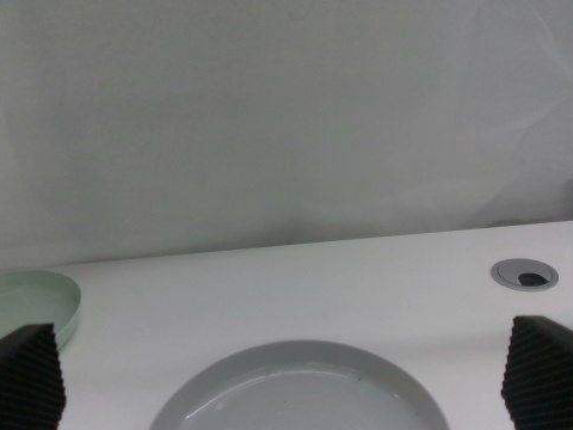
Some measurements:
Prompt: Need depth of the grey bowl at pixel 300,388 from the camera. Give it in cm. Answer in a sentence.
Response: By my estimate, the grey bowl at pixel 300,388 is 38 centimeters from the camera.

Prompt: Check whether pixel 180,157 lies at a greater depth than pixel 455,374.
Response: yes

Prompt: How far does pixel 531,79 lie from the point of view of this shot? Give it in cm. Answer in a sentence.
Response: Looking through the camera, pixel 531,79 is about 59 centimeters away.

Prompt: In this picture, how far from the camera is pixel 462,85? Give it in cm. Answer in a sentence.
Response: From the viewpoint of this photo, pixel 462,85 is 58 centimeters away.

Prompt: Does pixel 527,90 appear deeper in the image than pixel 165,306?
Response: yes

Prompt: Along the viewing direction, how far away is pixel 453,287? Give it in cm. Answer in a sentence.
Response: The camera sees pixel 453,287 at a depth of 50 centimeters.

